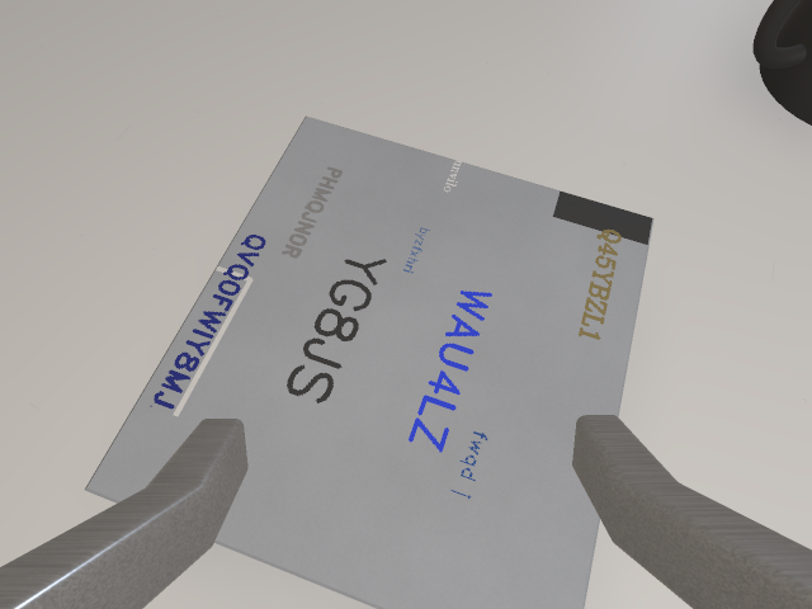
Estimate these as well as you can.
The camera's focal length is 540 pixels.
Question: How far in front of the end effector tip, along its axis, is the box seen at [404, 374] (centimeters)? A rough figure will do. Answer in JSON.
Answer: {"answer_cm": 5}

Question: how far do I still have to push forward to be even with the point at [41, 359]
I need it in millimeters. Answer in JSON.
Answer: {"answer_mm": 105}

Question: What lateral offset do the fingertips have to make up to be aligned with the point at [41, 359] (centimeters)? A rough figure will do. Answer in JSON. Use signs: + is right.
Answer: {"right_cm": -15}

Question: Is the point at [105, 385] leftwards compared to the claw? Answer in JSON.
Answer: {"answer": true}

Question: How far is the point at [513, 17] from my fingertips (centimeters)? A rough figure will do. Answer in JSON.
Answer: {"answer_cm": 30}

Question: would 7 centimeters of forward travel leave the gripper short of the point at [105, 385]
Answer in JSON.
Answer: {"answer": true}

